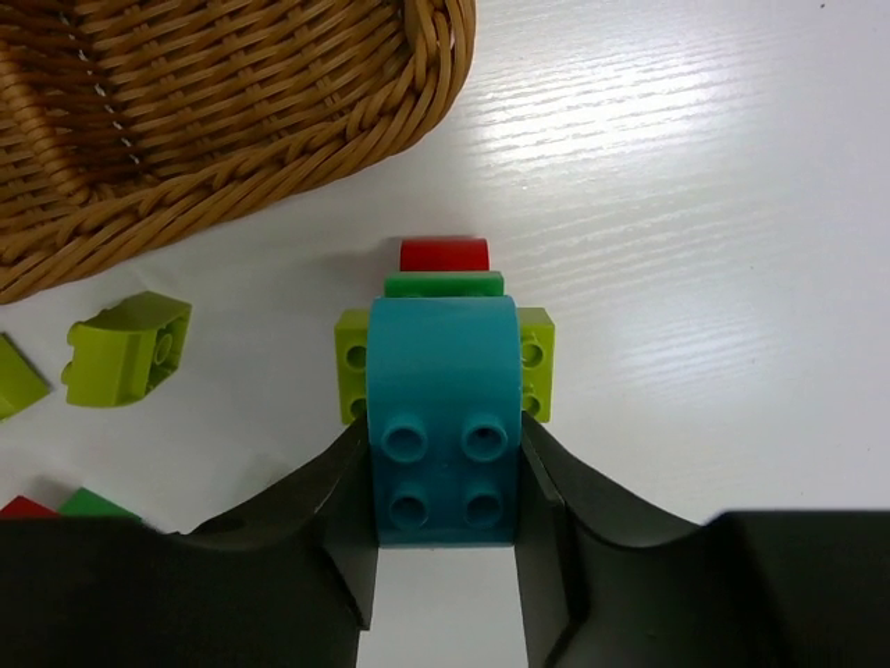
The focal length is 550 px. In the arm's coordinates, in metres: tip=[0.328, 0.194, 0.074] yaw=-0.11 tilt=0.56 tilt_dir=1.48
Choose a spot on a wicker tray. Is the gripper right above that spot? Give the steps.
Wicker tray: at (159, 118)
Where the gripper would land: (444, 420)
Gap right in the picture ≈ -0.106 m
Gap up in the picture ≈ 0.085 m
Picture right, in the arm's axes = (cos(yaw), sin(yaw)) = (cos(-0.11), sin(-0.11)) = (0.994, -0.110)
Picture up, in the arm's axes = (-sin(yaw), cos(yaw)) = (0.110, 0.994)
Move = gap right × picture right + gap up × picture up = -0.106 × (0.994, -0.110) + 0.085 × (0.110, 0.994) = (-0.096, 0.096) m
New position = tip + move = (0.328, 0.194) + (-0.096, 0.096) = (0.232, 0.290) m
Distance to move = √((-0.096)² + 0.096²) = 0.136 m
Lined up (within 0.02 m)? 0.136 ≥ 0.02, so no
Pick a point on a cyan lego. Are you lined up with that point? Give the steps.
Cyan lego: at (442, 355)
Where the gripper would land: (444, 420)
Gap right in the picture ≈ 0.001 m
Gap up in the picture ≈ 0.025 m
Picture right, in the arm's axes = (cos(yaw), sin(yaw)) = (cos(-0.11), sin(-0.11)) = (0.994, -0.110)
Picture up, in the arm's axes = (-sin(yaw), cos(yaw)) = (0.110, 0.994)
Move = gap right × picture right + gap up × picture up = 0.001 × (0.994, -0.110) + 0.025 × (0.110, 0.994) = (0.004, 0.025) m
New position = tip + move = (0.328, 0.194) + (0.004, 0.025) = (0.332, 0.219) m
Distance to move = √(0.004² + 0.025²) = 0.025 m
Lined up (within 0.02 m)? 0.025 ≥ 0.02, so no
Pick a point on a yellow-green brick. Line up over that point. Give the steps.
Yellow-green brick: at (536, 326)
Where the gripper would land: (444, 420)
Gap right in the picture ≈ 0.027 m
Gap up in the picture ≈ 0.022 m
Picture right, in the arm's axes = (cos(yaw), sin(yaw)) = (cos(-0.11), sin(-0.11)) = (0.994, -0.110)
Picture up, in the arm's axes = (-sin(yaw), cos(yaw)) = (0.110, 0.994)
Move = gap right × picture right + gap up × picture up = 0.027 × (0.994, -0.110) + 0.022 × (0.110, 0.994) = (0.029, 0.019) m
New position = tip + move = (0.328, 0.194) + (0.029, 0.019) = (0.357, 0.213) m
Distance to move = √(0.029² + 0.019²) = 0.035 m
Already lined up (within 0.02 m)? 0.035 ≥ 0.02, so no
